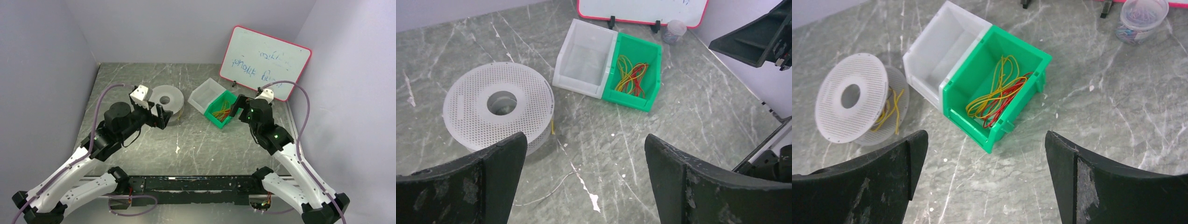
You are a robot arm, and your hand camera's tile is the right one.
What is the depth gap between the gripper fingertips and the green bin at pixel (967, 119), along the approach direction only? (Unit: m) About 0.140 m.
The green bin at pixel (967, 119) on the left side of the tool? Yes.
